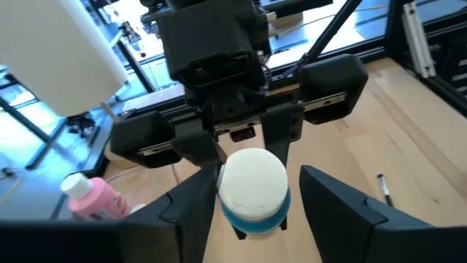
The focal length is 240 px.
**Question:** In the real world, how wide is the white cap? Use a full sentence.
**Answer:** Width-wise, the white cap comes in at 2.5 centimeters.

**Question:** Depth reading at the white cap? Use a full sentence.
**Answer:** From the lens, the white cap is about 8.8 centimeters away.

